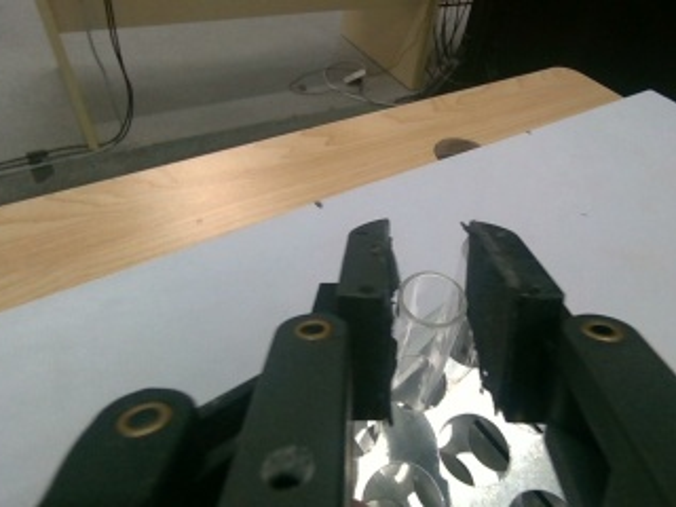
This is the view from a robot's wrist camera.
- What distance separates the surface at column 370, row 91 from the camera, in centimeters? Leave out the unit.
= 180.5
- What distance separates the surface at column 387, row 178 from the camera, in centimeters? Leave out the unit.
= 30.9
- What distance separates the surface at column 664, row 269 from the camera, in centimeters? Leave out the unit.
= 26.8
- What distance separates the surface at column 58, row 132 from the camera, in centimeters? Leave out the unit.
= 150.1
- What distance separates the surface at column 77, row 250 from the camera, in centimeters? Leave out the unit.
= 27.6
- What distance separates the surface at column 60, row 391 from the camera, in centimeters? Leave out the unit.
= 19.9
